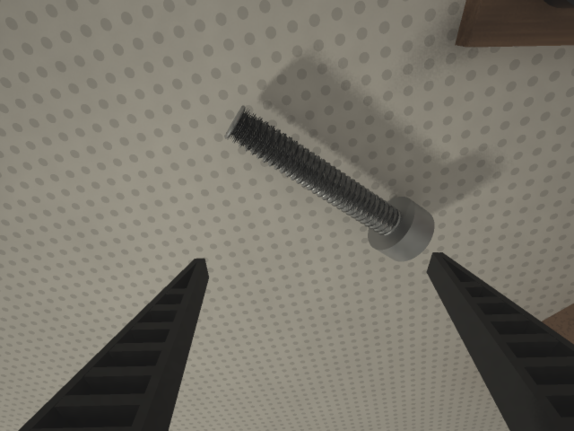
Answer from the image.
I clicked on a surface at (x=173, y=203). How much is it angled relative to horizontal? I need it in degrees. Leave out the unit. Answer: 0
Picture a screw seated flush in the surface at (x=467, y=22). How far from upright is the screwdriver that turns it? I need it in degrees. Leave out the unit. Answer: 90
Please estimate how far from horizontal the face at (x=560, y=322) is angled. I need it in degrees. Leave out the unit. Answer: 90
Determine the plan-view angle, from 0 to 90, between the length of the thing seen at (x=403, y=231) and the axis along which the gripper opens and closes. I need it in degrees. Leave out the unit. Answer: 36
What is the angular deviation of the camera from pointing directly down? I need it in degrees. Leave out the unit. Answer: 34
